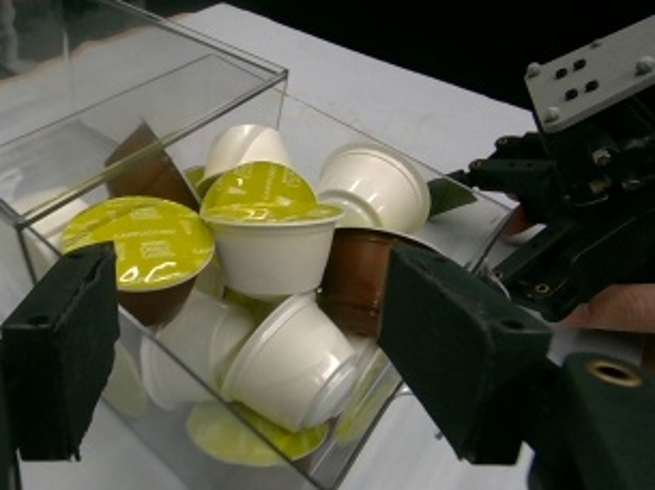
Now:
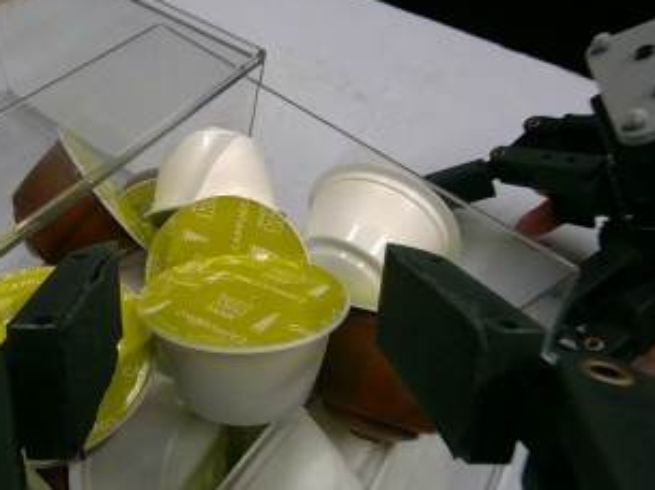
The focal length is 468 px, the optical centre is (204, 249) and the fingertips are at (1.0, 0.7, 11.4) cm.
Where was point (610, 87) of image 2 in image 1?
[539, 97]
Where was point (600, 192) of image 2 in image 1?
[551, 187]
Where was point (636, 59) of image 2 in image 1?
[556, 78]
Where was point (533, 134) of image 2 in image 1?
[503, 150]
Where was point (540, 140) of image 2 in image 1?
[508, 154]
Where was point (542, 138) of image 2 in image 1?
[509, 153]
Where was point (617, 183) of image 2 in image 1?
[559, 175]
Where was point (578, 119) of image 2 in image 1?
[534, 136]
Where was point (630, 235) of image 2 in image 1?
[569, 211]
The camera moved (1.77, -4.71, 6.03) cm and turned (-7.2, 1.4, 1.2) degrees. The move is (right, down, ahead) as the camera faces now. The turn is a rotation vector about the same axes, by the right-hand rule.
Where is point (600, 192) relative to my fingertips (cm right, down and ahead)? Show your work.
In image 1: (551, 187)
Lens distortion: small
Corrected for the turn = (551, 187) rotated by (7.2, -1.4, -1.2) degrees = (540, 120)
Parallax in y = 120 − 192 = -72 px
Pixels from centre = 120 − 249 = -129 px
Depth = (focal length × move down − pixels from centre × move ahead) / parallax = (468 × (-4.71) − (-129) × 6.03) / (-72) = (-2204.28 − (-777.87)) / (-72) = -1426.41 / (-72) = 19.8 cm
Right of the camera ≈ 17.0 cm
Down from the camera ≈ -2.4 cm
From the fingertips = (right, down, depth) − fingertips = (17.0, -2.4, 19.8) − (1.0, 0.7, 11.4) = (16.0, -3.1, 8.4) cm
Between the fingers? no
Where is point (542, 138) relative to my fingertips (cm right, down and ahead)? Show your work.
In image 1: (509, 153)
Lens distortion: small
Corrected for the turn = (509, 153) rotated by (7.2, -1.4, -1.2) degrees = (501, 85)
Parallax in y = 85 − 138 = -53 px
Pixels from centre = 85 − 249 = -164 px
Depth = (focal length × move down − pixels from centre × move ahead) / parallax = (468 × (-4.71) − (-164) × 6.03) / (-53) = (-2204.28 − (-988.92)) / (-53) = -1215.36 / (-53) = 22.9 cm
Right of the camera ≈ 16.8 cm
Down from the camera ≈ -5.5 cm
From the fingertips = (right, down, depth) − fingertips = (16.8, -5.5, 22.9) − (1.0, 0.7, 11.4) = (15.8, -6.2, 11.5) cm
Between the fingers? no
